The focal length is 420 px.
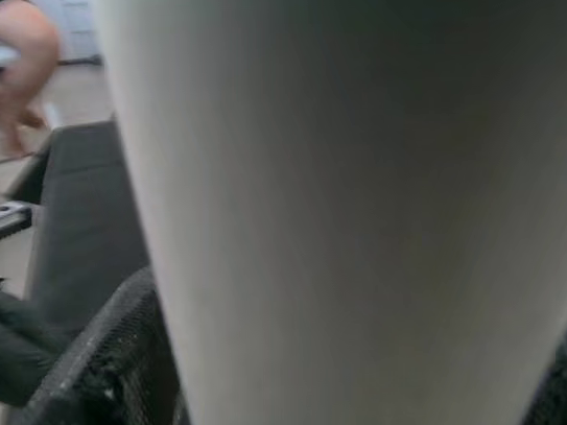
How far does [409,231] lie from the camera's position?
49 millimetres

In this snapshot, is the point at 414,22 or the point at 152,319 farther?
the point at 152,319

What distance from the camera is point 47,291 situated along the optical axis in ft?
1.060

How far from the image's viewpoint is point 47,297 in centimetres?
31.9

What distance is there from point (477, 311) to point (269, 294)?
2.7 centimetres

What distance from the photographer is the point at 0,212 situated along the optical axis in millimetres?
176

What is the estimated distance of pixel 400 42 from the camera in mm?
39

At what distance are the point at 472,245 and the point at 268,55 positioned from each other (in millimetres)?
32

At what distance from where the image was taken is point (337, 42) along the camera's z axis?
0.129 ft

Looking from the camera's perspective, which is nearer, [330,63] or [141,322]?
[330,63]

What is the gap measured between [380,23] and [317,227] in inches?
0.90

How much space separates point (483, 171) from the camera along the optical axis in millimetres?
45

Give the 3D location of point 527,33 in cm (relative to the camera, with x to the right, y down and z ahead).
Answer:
(2.2, -1.6, 3.8)

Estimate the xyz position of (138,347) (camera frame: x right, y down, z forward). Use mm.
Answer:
(-22, 20, 64)

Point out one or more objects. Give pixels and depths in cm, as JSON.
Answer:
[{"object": "leg", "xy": [361, 196], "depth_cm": 4.8}]

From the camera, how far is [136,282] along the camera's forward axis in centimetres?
7.3
